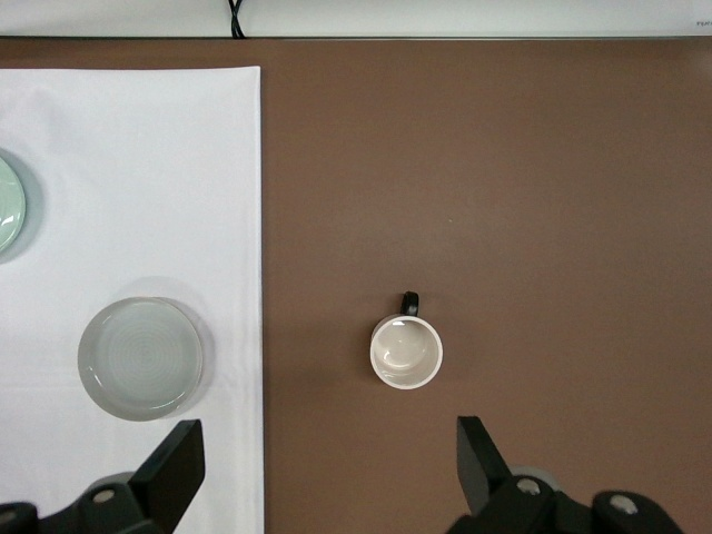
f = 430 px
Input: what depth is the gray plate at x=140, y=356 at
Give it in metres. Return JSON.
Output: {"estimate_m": 0.648}
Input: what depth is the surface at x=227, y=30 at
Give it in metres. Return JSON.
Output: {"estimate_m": 0.643}
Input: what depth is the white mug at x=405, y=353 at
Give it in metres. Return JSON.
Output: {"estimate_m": 0.644}
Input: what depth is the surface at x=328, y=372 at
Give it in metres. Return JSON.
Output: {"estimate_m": 0.651}
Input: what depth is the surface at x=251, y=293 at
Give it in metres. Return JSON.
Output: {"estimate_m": 0.649}
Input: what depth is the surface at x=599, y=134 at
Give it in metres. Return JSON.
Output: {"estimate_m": 0.646}
